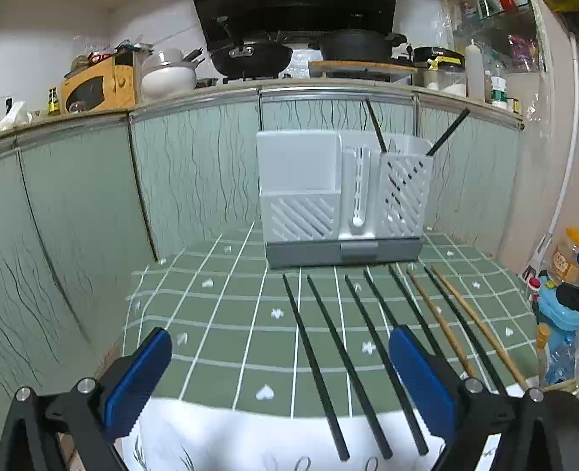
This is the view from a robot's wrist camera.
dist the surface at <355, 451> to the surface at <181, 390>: 16 centimeters
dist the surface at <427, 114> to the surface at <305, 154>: 55 centimeters
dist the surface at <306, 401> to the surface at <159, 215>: 84 centimeters
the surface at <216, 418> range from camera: 17 centimeters
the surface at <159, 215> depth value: 85 centimeters
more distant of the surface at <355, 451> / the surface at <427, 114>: the surface at <427, 114>
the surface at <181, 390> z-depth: 19 centimeters
